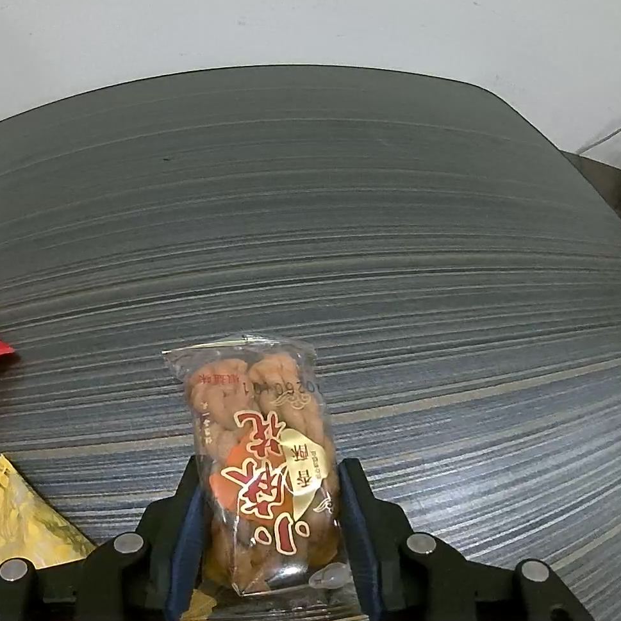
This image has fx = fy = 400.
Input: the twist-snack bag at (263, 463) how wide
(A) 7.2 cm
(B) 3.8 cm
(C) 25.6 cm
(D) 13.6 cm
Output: (B) 3.8 cm
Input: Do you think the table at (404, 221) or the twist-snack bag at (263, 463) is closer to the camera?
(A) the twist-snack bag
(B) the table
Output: (A) the twist-snack bag
